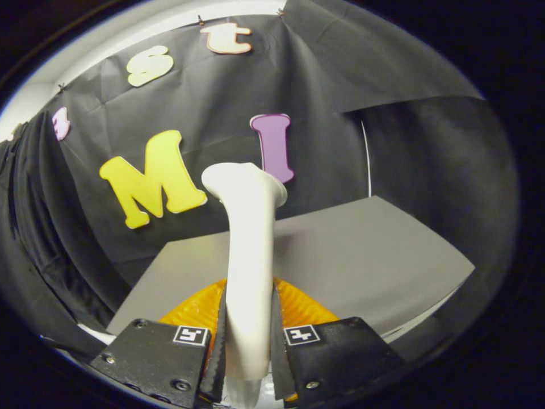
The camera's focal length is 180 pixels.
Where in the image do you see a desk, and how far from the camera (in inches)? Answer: (365, 255), 9.0in
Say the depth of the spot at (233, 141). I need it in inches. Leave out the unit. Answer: 21.3
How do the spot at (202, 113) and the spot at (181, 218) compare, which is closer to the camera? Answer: spot at (202, 113)
